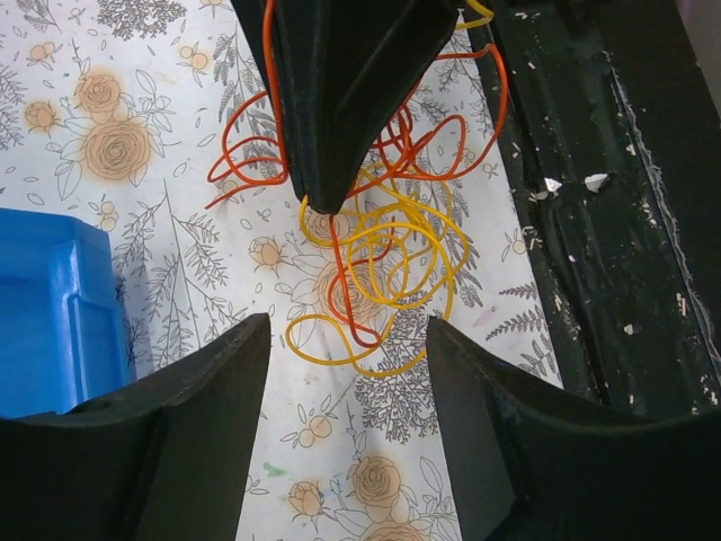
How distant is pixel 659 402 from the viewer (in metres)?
0.252

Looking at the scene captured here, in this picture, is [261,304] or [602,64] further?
[602,64]

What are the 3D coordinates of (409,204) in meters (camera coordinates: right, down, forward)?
(0.035, -0.042, 0.266)

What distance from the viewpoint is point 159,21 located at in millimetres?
288

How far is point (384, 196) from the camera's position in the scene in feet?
0.879

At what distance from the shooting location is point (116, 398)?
0.259 ft

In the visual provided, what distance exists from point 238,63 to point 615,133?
0.803ft

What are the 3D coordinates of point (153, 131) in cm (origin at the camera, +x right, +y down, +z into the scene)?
(-12.4, -9.0, 27.6)

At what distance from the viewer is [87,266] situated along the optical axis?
8.37 inches

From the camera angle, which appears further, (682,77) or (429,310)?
(682,77)

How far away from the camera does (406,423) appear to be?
24.7 centimetres

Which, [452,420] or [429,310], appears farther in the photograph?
[429,310]

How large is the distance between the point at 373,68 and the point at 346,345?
0.157 meters

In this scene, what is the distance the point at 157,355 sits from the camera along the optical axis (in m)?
0.253

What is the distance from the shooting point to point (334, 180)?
152 mm

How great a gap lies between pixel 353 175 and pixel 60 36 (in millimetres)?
260

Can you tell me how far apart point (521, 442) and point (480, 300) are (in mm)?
195

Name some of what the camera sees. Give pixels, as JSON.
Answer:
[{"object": "red cable", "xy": [445, 147]}]
